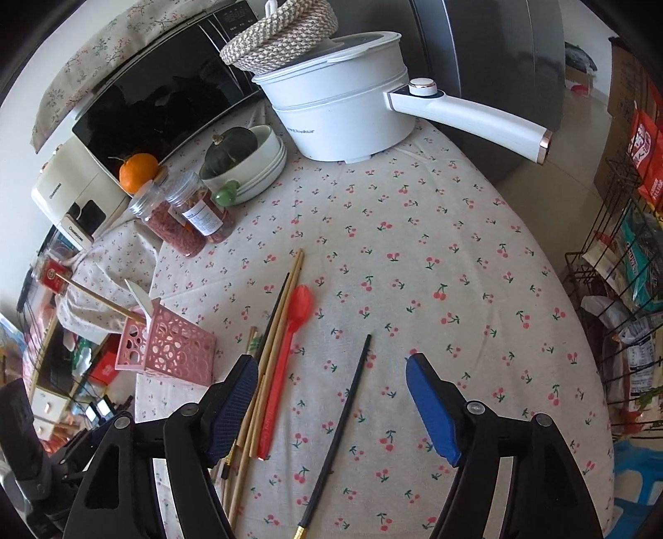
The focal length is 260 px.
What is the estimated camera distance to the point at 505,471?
13.1 centimetres

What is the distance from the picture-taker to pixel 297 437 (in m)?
0.21

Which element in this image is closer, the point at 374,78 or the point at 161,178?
the point at 374,78

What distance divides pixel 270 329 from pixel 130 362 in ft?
0.59

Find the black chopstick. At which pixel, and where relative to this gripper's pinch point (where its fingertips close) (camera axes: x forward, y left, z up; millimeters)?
[345,411], offset (78, -10, -69)

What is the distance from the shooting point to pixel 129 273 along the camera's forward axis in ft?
1.73

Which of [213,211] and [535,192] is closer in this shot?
[213,211]

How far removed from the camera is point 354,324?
0.809 feet

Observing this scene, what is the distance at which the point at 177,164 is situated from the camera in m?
0.46

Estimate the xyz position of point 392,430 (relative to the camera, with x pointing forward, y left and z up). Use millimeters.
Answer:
(188, -49, -116)

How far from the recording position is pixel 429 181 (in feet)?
0.98

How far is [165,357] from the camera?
0.21 metres

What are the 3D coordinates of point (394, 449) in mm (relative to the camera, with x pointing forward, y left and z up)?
(179, -51, -131)

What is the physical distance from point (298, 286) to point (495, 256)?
214 mm

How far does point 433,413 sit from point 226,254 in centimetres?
35.6

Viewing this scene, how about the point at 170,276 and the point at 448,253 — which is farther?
the point at 170,276

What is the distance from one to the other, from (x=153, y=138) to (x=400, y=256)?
547 mm

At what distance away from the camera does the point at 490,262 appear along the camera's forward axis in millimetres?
224
